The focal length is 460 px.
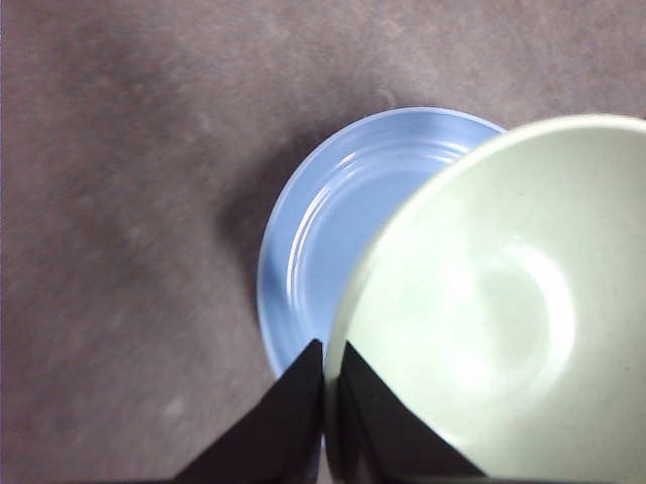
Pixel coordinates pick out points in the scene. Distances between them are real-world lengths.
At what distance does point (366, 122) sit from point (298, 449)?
20.1 centimetres

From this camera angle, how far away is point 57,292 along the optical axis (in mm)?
228

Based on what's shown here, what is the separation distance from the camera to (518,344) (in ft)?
0.525

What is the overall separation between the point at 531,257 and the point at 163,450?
194mm

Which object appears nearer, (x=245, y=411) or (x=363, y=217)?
(x=245, y=411)

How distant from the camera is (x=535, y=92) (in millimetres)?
314

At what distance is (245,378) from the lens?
243 millimetres

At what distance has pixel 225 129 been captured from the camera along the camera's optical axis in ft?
0.856

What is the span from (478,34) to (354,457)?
0.992ft

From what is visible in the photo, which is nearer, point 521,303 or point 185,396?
point 521,303

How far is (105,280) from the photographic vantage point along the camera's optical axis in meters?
0.234

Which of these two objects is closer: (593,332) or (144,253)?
(593,332)

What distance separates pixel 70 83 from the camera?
246 millimetres

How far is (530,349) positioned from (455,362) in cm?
2.7

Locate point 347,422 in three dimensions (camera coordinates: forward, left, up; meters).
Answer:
(0.094, -0.003, -0.037)

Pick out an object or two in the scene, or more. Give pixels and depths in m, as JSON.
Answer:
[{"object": "blue plate", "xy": [333, 216], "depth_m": 0.261}, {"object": "green bowl", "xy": [505, 314], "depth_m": 0.159}]

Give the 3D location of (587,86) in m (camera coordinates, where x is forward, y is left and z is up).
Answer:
(0.325, -0.181, 0.111)

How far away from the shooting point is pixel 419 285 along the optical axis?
149 mm
